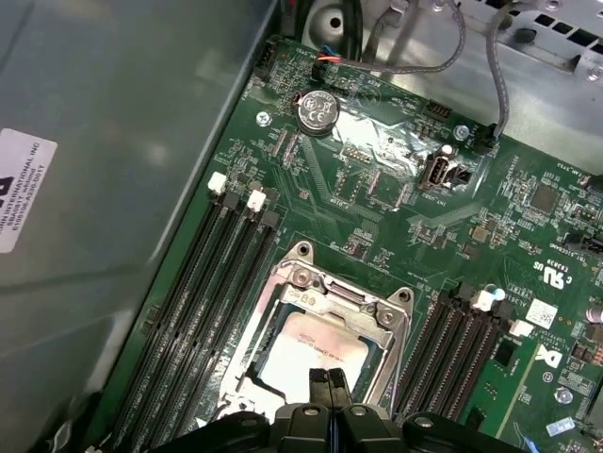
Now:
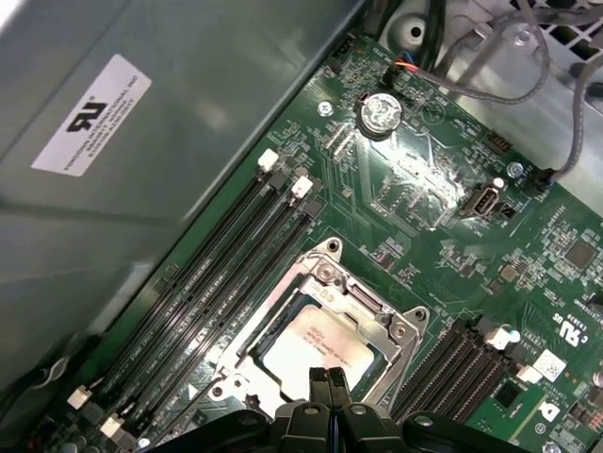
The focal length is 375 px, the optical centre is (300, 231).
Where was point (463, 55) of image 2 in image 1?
[386, 33]
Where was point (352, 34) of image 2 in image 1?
[271, 40]
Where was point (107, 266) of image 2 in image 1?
[82, 325]
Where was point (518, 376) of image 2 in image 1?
[511, 332]
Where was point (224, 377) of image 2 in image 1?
[228, 402]
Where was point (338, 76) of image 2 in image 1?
[269, 84]
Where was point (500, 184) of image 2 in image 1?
[449, 150]
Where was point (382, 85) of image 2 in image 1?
[314, 82]
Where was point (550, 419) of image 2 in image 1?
[555, 365]
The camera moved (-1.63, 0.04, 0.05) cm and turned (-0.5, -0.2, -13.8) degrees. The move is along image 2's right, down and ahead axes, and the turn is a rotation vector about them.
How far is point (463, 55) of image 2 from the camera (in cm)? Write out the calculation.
In image 1: (386, 33)
Lens distortion: small
Without the rotation = (386, 33) rotated by (0.5, 0.2, 13.8) degrees = (433, 55)
Shift in x = 433 − 463 = -30 px
Pixels from centre = 433 − 300 = 133 px
Depth = (focal length × move right − pixels from centre × move ahead) / shift = (375 × (-1.63) − 133 × 0.05) / (-30) = (-611.25 − 6.65) / (-30) = -617.9 / (-30) = 20.6 cm
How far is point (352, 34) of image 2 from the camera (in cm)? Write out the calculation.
In image 1: (271, 40)
Lens distortion: small
Without the rotation = (271, 40) rotated by (0.5, 0.2, 13.8) degrees = (319, 35)
Shift in x = 319 − 352 = -33 px
Pixels from centre = 319 − 300 = 19 px
Depth = (focal length × move right − pixels from centre × move ahead) / shift = (375 × (-1.63) − 19 × 0.05) / (-33) = (-611.25 − 0.95) / (-33) = -612.2 / (-33) = 18.6 cm
